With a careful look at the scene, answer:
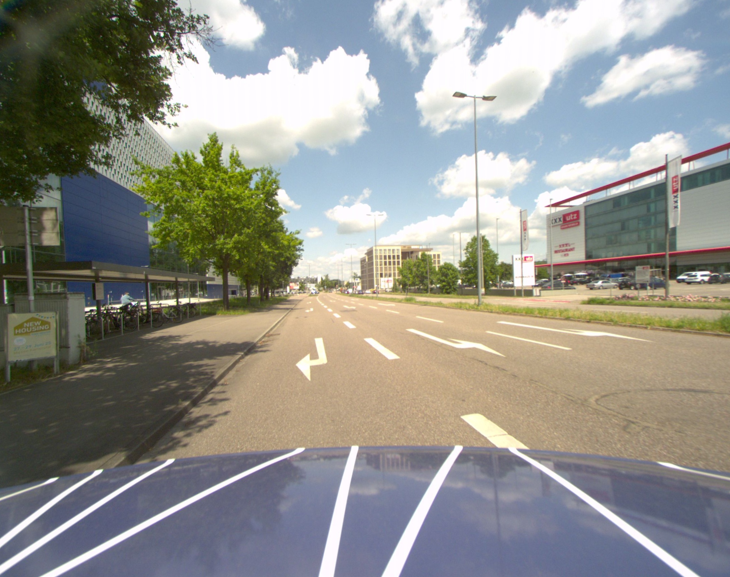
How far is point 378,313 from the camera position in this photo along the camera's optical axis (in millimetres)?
19374

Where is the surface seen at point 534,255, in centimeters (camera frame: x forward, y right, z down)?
(4257, 2301, -452)

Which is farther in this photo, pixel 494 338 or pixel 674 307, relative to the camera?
pixel 674 307

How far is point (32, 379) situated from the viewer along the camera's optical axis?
18.5ft

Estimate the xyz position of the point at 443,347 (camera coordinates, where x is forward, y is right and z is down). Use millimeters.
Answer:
(8097, 2059, 1545)

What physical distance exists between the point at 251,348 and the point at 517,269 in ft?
135

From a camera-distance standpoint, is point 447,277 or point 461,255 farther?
point 447,277

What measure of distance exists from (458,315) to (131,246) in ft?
144

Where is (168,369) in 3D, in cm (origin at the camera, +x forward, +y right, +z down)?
(663, -433, 178)

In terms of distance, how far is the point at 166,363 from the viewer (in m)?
7.27

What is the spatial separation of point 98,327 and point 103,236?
106ft

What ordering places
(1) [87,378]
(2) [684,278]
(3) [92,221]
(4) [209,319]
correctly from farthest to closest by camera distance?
1. (2) [684,278]
2. (3) [92,221]
3. (4) [209,319]
4. (1) [87,378]

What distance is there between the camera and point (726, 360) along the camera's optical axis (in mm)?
5585

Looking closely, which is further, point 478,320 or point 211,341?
point 478,320

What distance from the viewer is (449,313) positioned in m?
17.2

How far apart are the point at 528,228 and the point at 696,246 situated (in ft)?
208

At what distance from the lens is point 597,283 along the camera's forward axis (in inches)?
1953

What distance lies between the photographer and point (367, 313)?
20584 millimetres

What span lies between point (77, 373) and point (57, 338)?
86 centimetres

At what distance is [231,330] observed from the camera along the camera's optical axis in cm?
1351

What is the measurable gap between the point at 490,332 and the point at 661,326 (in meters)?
4.18

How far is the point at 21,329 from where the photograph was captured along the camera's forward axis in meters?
5.41

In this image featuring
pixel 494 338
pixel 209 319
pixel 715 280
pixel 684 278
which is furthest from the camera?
pixel 684 278
